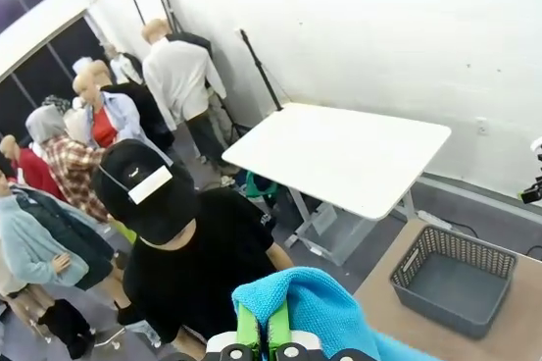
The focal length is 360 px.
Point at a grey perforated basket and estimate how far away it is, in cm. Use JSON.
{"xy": [452, 278], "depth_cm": 95.5}
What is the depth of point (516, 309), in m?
0.80
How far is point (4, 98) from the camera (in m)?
4.73
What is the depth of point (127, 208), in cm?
62.1
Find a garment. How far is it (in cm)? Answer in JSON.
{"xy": [197, 276], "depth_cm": 90.5}
